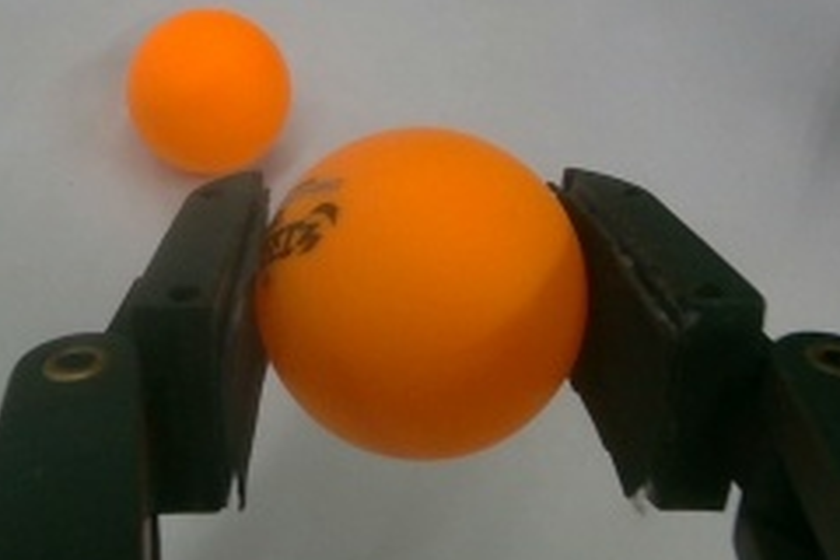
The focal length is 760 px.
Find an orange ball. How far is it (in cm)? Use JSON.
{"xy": [425, 267], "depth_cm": 6.8}
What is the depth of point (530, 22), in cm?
26.5
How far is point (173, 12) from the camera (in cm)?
22.2
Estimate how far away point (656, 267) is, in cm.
7.3
